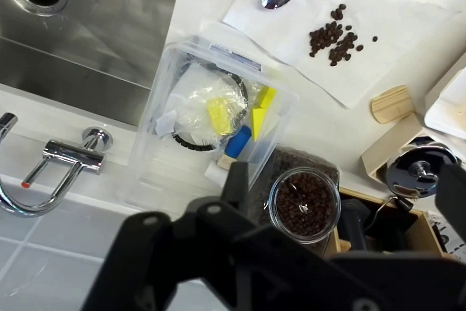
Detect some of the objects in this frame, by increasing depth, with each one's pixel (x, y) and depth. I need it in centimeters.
glass jar: [308, 197]; 61.2 cm
blue plastic object: [235, 145]; 65.5 cm
clear plastic bin: [164, 174]; 72.9 cm
wooden box: [420, 236]; 78.0 cm

